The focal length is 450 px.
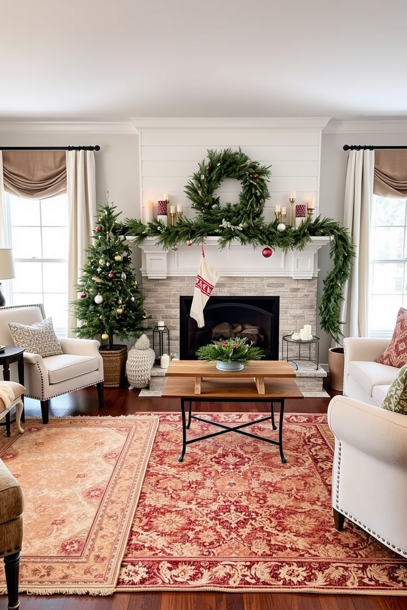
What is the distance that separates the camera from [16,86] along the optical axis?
384cm

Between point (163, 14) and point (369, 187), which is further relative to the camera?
point (369, 187)

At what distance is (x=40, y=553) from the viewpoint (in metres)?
2.13

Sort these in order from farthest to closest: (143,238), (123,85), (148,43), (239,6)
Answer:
(143,238) > (123,85) > (148,43) > (239,6)

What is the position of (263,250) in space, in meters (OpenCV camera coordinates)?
(0.64, -0.58, 4.76)

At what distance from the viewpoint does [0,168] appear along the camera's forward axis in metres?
5.04

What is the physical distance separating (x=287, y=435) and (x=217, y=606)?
71.0 inches

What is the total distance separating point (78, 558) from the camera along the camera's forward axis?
209cm

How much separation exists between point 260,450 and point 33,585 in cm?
172

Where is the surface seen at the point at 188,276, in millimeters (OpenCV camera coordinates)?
(-171, -310, 4963)

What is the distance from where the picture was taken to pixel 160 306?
5009 mm

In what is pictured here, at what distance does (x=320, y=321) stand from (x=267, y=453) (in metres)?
2.32

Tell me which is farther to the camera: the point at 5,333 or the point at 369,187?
the point at 369,187

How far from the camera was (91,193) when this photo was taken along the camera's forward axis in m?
5.00

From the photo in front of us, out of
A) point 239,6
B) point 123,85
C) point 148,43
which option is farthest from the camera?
point 123,85

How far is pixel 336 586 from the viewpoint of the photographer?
6.29 feet

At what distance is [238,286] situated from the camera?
4953mm

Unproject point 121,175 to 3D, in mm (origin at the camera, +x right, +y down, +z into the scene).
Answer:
(-936, -1476, 5123)

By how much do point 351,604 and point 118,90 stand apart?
4002 mm

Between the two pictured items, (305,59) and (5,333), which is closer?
(305,59)

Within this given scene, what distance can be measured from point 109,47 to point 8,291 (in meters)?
3.20

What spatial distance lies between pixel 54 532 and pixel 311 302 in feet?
11.6

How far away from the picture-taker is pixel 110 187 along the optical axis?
16.9ft
